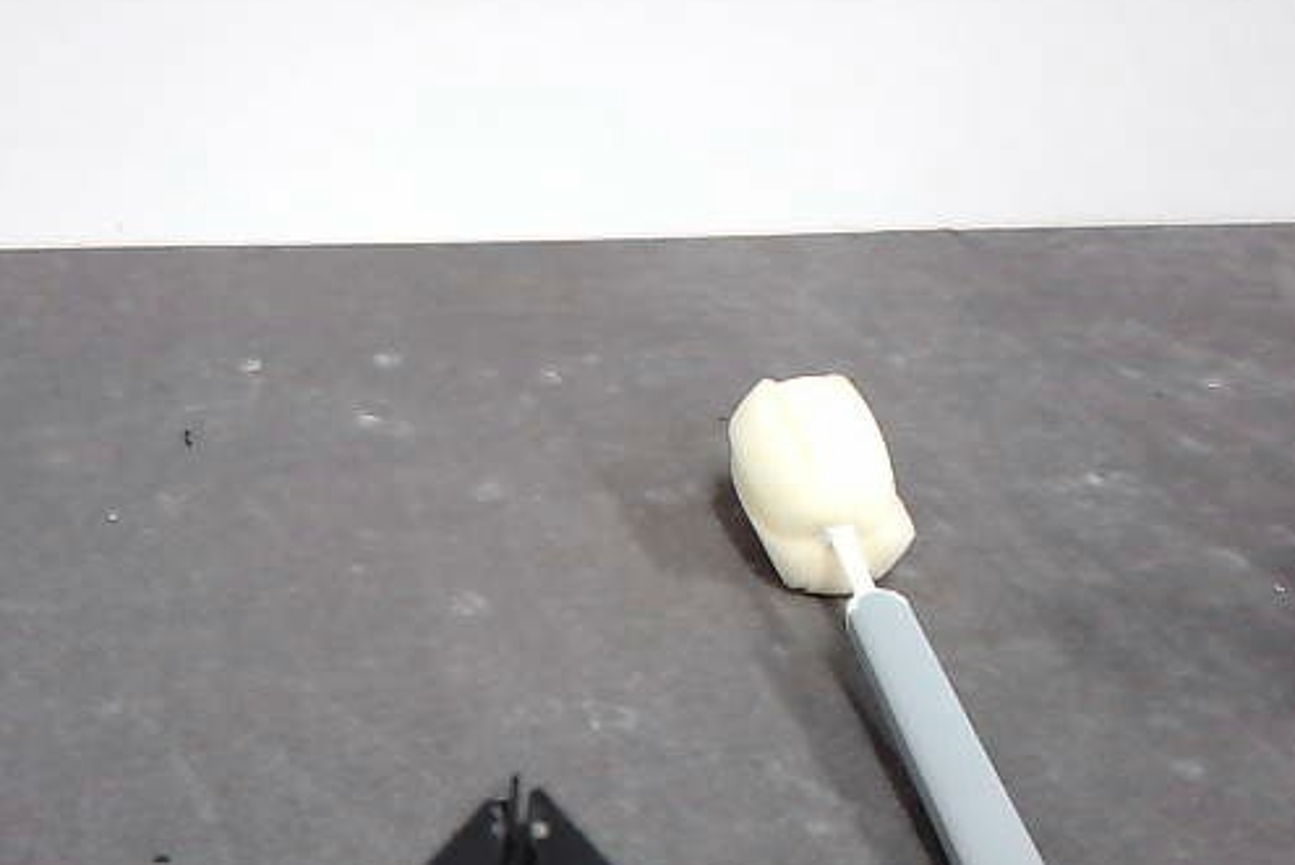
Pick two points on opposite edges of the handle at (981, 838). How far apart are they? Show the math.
Actual size ≈ 1.9 cm
Edges: (948, 855), (1018, 820)
Size in the image = √((1018 − 948)² + (855 − 820)²) = 78 px
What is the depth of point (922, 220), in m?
0.81
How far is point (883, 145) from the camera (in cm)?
78.0
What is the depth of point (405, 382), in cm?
55.9
